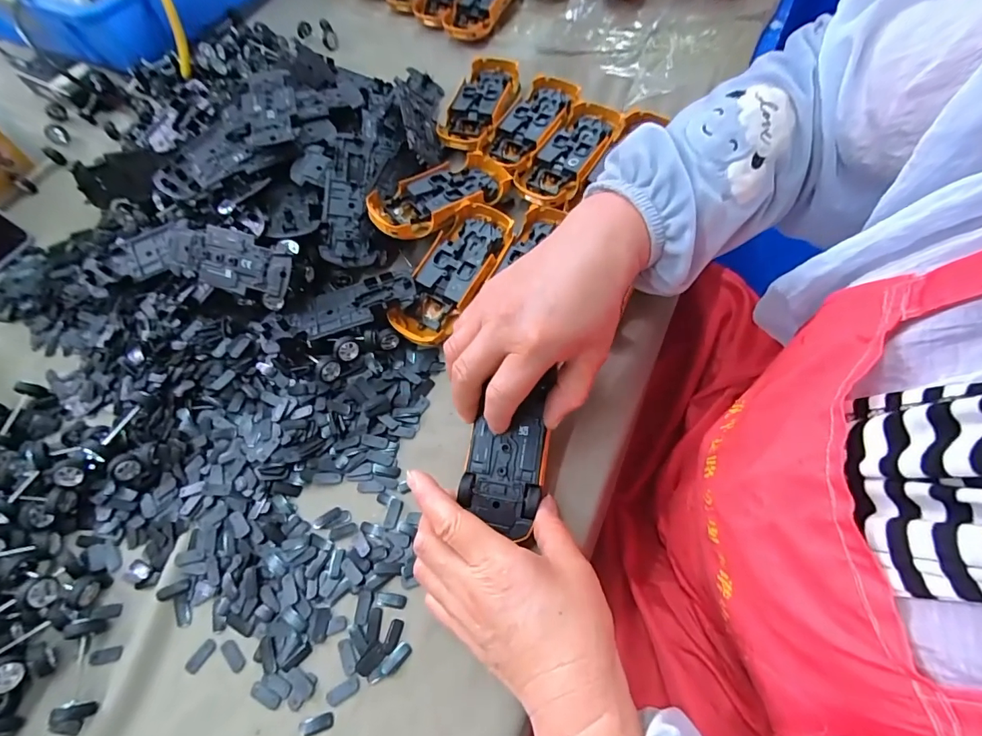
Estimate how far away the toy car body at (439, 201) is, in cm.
41.3
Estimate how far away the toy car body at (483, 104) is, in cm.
49.1
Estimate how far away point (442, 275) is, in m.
0.377
